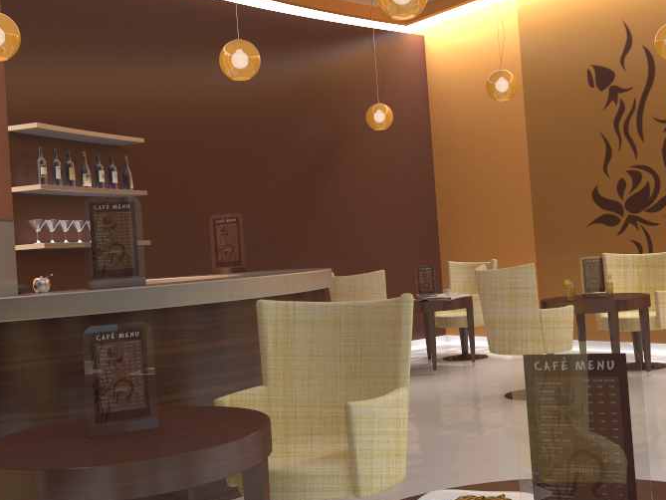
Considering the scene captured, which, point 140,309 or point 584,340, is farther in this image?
point 584,340

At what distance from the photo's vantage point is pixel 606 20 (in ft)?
28.4

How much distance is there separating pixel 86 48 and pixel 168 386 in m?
4.32

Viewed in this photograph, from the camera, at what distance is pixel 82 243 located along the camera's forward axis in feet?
22.5

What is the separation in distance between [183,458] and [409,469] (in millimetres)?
2571

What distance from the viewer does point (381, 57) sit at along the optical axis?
408 inches

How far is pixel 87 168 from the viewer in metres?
7.11

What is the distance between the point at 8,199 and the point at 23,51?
114 centimetres

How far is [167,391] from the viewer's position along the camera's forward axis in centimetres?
397

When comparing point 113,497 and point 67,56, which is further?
point 67,56

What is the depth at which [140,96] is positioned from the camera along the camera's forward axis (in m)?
7.94

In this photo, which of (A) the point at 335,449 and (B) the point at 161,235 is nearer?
(A) the point at 335,449

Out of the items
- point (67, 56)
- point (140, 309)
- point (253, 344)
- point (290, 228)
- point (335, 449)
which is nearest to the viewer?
point (335, 449)

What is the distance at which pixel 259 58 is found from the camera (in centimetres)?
640

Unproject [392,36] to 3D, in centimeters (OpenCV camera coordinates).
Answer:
(72, -256, 1048)

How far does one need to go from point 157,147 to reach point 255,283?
4186 mm

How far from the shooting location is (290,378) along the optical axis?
11.8 feet

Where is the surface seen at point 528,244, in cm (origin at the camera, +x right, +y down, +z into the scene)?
(215, -6, 964)

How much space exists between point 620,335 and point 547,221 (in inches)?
57.6

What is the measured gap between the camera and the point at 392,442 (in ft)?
10.2

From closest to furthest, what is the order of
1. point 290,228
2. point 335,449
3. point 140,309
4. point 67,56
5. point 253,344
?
point 335,449 → point 140,309 → point 253,344 → point 67,56 → point 290,228

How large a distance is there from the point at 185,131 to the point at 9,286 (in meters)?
4.55

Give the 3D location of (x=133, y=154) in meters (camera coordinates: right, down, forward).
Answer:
(-1.74, -0.83, 7.83)
